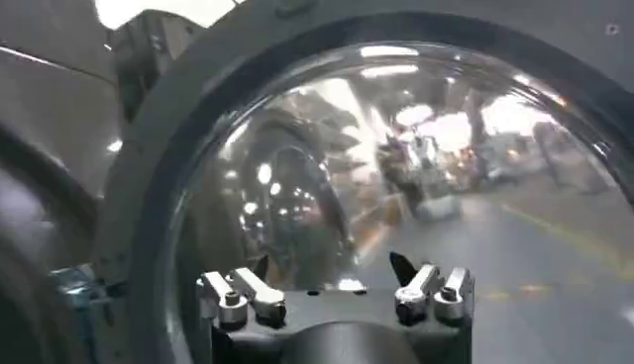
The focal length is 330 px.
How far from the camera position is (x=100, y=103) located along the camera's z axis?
39.9cm

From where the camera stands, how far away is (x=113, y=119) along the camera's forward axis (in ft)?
1.337

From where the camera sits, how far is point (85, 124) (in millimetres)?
372

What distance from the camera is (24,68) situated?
339mm

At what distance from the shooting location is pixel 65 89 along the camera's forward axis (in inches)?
14.48
